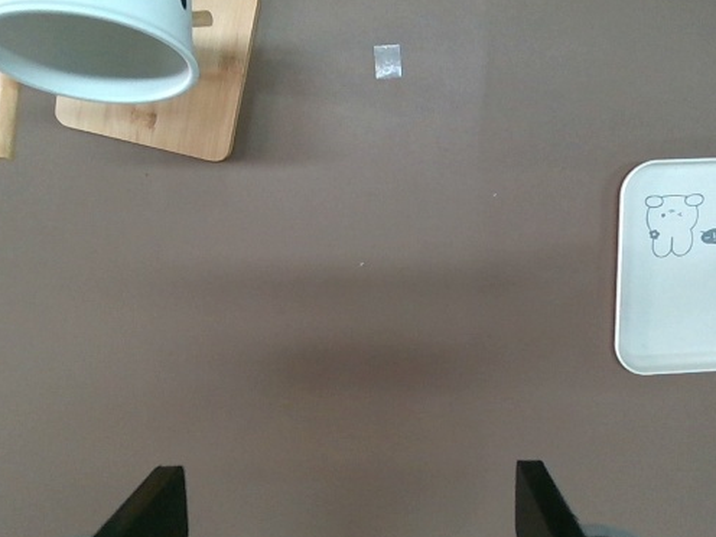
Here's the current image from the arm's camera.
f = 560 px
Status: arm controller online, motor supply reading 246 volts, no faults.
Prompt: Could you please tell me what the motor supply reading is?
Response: 246 volts

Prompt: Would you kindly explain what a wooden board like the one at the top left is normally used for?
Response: A board like that is normally used for cutting or serving food, or for standing things on.

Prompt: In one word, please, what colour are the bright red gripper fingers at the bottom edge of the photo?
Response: Black

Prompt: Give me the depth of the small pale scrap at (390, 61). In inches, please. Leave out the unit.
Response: 20.4

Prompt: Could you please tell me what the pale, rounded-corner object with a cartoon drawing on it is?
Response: It looks like a shallow white tray decorated with a cute cartoon animal.

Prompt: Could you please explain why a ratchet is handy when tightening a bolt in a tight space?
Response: A ratchet lets you swing the handle back and forth to turn the bolt without lifting the tool off it each time.

